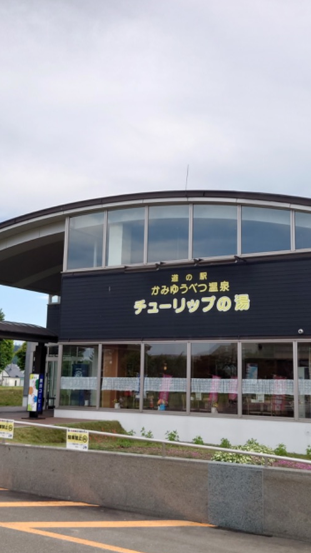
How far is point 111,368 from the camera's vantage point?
20.7 meters

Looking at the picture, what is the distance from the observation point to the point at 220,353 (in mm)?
18799

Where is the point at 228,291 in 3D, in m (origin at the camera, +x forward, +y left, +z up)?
(18.93, -2.17, -0.44)

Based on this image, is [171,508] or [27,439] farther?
[27,439]

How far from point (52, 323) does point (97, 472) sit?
19.7 meters

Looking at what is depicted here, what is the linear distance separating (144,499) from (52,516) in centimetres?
128

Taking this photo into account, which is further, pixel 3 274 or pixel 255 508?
pixel 3 274

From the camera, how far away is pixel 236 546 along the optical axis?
7492 mm

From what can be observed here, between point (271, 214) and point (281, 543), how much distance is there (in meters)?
12.4

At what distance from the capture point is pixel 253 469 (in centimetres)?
821

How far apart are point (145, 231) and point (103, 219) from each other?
178cm

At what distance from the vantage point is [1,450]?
428 inches

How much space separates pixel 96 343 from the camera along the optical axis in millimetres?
21067

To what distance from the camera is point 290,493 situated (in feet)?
25.9

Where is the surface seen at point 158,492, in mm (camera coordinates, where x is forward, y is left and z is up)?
(8932, -47, -2982)

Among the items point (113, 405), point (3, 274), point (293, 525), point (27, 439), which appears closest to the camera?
point (293, 525)

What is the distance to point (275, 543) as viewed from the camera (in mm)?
7690

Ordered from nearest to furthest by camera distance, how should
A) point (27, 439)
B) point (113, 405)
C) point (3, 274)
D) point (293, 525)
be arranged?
point (293, 525), point (27, 439), point (113, 405), point (3, 274)

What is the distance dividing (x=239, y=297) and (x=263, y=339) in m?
1.43

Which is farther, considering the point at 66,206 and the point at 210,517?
the point at 66,206

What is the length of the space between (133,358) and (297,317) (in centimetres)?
549

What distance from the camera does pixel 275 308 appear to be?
18035 mm

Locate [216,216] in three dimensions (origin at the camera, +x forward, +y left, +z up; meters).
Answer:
(19.78, -1.88, 1.86)
